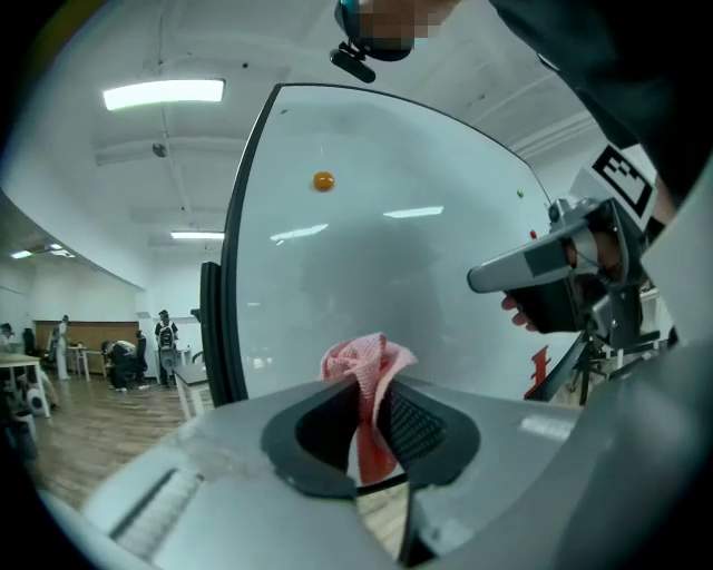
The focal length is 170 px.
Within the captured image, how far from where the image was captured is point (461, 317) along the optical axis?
23.0 centimetres

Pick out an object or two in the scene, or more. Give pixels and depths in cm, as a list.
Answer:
- cloth (365, 365): 8.3 cm

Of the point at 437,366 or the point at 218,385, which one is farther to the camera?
the point at 437,366

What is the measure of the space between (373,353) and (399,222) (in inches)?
8.09

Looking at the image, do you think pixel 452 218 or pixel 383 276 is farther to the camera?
pixel 452 218

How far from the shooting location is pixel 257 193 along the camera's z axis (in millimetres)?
198

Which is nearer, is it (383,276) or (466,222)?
(383,276)

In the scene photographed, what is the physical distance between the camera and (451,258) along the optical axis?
24.5 centimetres

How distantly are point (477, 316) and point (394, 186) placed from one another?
0.818ft

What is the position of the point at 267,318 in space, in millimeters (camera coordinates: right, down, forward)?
(-110, 35, 176)

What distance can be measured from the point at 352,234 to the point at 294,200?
0.312ft

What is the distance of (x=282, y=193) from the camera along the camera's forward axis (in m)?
0.21

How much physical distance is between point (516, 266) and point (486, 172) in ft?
1.43

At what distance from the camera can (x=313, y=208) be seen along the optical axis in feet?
0.69

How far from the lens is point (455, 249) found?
0.821 ft

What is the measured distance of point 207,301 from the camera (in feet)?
0.49

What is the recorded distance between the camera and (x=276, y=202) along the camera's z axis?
20.2 cm

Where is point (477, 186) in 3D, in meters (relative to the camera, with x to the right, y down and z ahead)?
(0.259, -0.235, 0.307)
